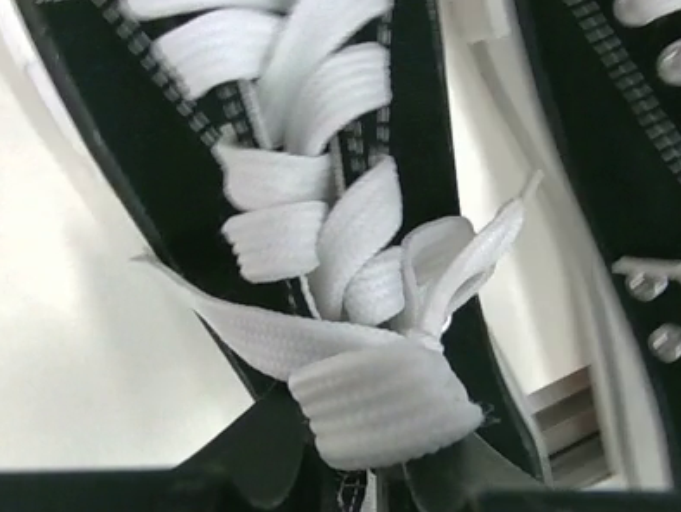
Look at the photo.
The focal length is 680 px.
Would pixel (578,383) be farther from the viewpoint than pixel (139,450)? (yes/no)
Yes.
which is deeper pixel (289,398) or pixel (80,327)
Pixel (80,327).
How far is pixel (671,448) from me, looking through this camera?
18.4 centimeters.
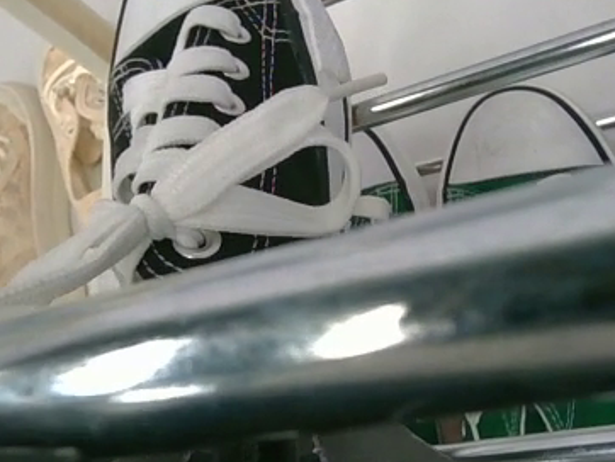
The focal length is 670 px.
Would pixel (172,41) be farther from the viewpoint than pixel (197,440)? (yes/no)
Yes.
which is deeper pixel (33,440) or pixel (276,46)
Pixel (276,46).
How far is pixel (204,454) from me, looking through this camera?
7.2 centimeters.
